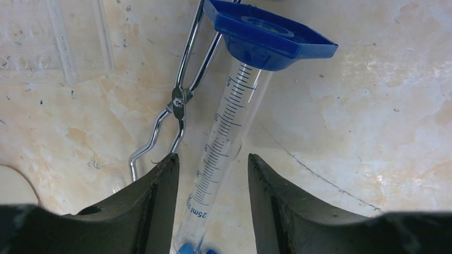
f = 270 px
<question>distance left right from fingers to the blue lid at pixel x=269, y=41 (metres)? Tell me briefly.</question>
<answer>It's 0.020 metres to the right.</answer>
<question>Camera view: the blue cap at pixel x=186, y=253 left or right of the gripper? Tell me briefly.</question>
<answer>Left.</answer>
